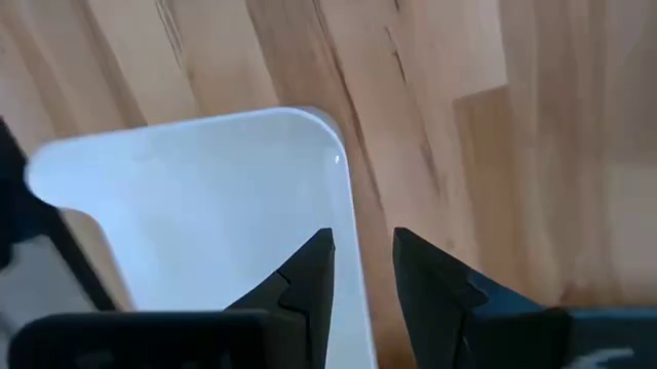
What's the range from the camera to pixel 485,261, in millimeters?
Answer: 233 millimeters
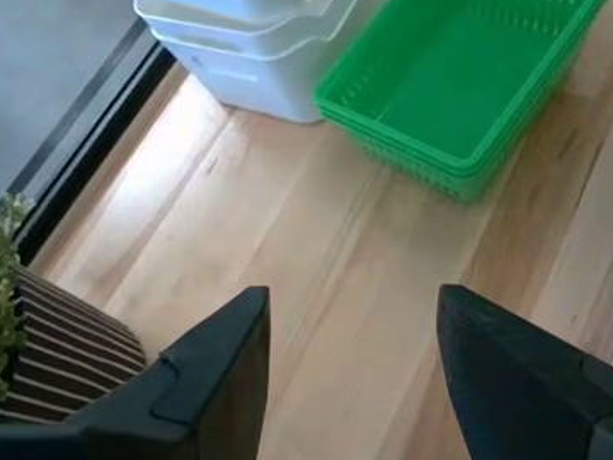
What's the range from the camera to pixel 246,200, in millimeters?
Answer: 415 millimeters
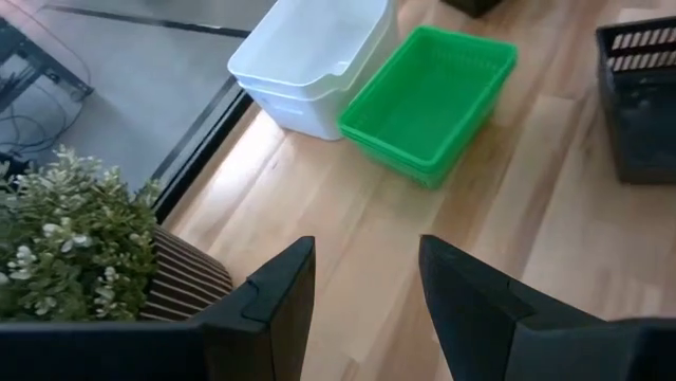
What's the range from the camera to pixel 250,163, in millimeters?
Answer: 464 millimeters
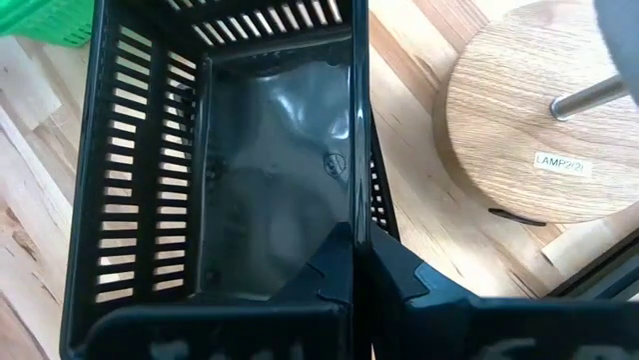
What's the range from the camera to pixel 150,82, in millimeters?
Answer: 151 millimeters
